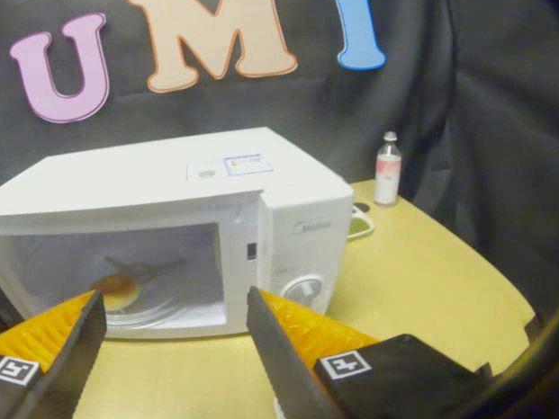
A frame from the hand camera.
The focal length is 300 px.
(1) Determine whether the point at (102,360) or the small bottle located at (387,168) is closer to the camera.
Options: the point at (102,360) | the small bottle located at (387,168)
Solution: the point at (102,360)
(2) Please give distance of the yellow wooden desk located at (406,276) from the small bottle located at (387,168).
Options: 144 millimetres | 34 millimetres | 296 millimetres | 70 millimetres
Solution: 296 millimetres
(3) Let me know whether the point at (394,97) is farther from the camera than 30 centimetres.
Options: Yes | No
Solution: Yes
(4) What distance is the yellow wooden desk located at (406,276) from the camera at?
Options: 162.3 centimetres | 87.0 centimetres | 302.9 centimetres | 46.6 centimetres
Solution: 46.6 centimetres
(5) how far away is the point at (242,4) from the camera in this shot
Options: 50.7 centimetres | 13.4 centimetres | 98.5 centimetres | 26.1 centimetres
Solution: 50.7 centimetres
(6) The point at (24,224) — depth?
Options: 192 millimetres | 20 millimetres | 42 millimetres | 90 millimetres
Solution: 192 millimetres
